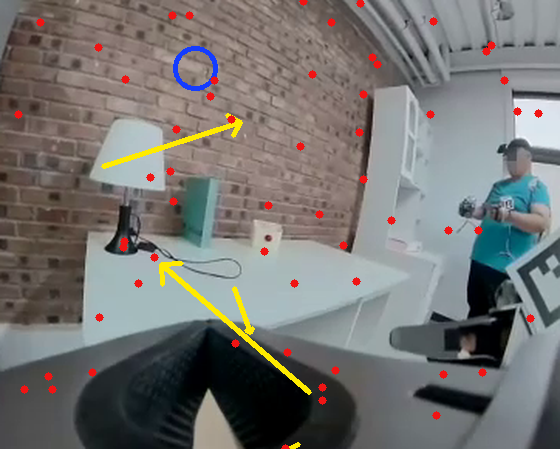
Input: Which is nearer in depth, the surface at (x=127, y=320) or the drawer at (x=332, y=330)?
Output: The surface at (x=127, y=320), by the look of it.
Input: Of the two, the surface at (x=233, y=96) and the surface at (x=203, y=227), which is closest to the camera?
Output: The surface at (x=203, y=227) sits closer.
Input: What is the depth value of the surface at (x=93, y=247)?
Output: The depth is 0.477 m.
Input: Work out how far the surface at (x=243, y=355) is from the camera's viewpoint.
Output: 0.084 m from the camera.
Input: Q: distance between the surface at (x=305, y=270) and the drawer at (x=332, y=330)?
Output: That's roughly 0.290 m.
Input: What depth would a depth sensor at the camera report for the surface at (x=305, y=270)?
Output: The camera is 0.776 m from the surface at (x=305, y=270).
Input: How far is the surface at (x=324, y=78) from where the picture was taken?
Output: 1.234 m.
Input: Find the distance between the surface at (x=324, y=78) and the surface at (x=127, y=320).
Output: Around 1.446 m.
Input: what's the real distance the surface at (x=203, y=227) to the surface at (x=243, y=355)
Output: Best guess: 0.675 m.
